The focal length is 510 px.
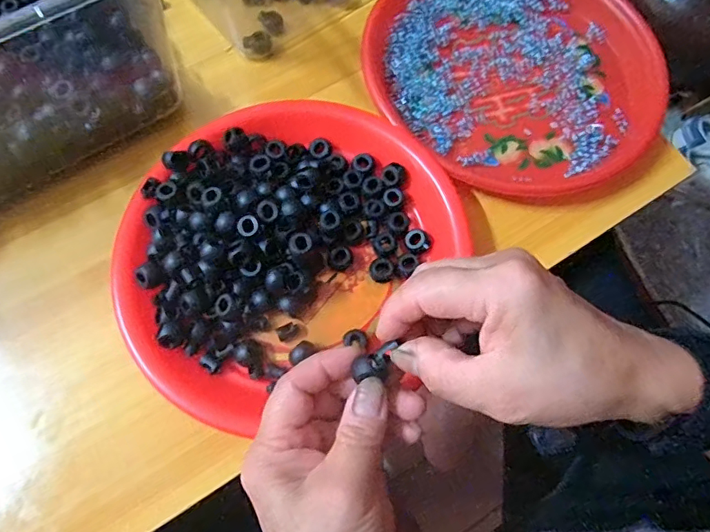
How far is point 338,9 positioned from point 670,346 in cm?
37.0

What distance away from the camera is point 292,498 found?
0.23 metres

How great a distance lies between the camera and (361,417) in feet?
0.81

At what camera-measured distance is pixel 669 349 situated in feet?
0.74

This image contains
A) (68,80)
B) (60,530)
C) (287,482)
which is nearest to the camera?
(287,482)

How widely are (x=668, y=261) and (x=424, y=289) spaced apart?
79.3cm

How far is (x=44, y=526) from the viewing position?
312 mm

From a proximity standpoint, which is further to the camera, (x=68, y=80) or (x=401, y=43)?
(x=401, y=43)

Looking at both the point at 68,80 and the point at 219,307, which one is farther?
the point at 68,80

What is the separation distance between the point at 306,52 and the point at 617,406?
0.36m

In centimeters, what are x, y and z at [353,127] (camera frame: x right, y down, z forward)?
(-0.1, -10.3, 37.6)

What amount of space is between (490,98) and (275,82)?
7.02 inches

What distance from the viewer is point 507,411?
21.0 cm

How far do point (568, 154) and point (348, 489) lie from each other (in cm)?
30.6

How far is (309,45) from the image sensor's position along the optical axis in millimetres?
428

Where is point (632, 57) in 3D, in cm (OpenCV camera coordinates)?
(23.5, -17.7, 41.8)

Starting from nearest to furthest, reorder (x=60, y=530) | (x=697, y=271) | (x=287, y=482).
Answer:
(x=287, y=482)
(x=60, y=530)
(x=697, y=271)

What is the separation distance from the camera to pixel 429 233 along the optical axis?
1.168 feet

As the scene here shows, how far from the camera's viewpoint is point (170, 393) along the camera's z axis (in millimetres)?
313

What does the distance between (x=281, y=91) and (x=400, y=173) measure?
5.22 inches

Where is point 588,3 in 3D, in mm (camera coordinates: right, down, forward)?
(207, -233, 437)

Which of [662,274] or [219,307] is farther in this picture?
[662,274]

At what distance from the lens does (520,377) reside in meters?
0.21
